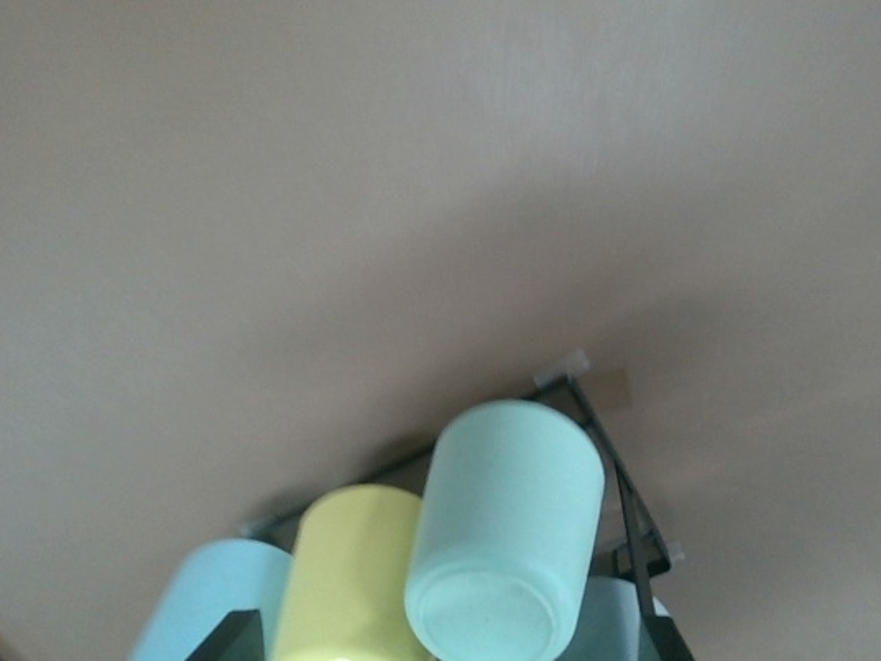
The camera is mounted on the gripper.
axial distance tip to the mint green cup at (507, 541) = 42 mm
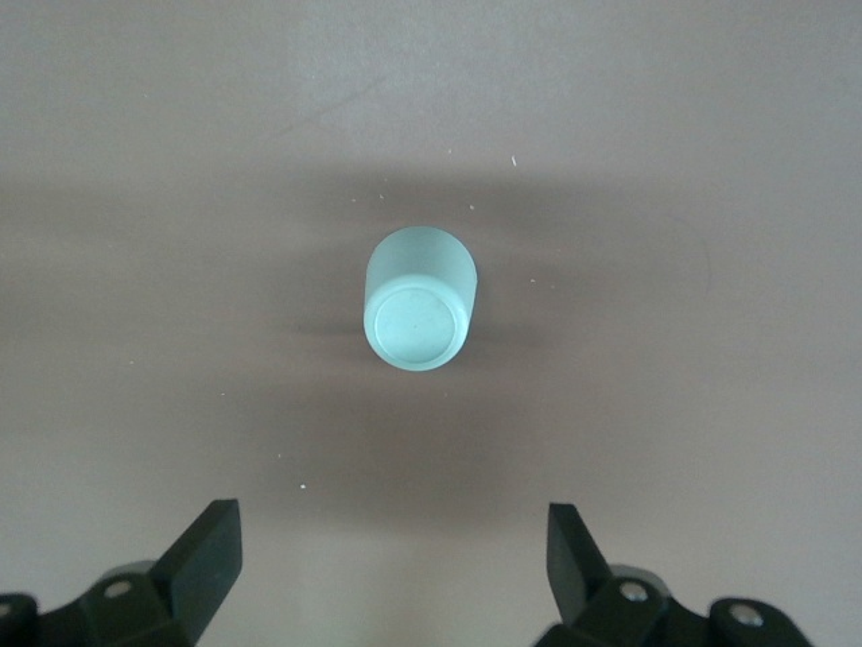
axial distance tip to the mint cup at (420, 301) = 116 mm
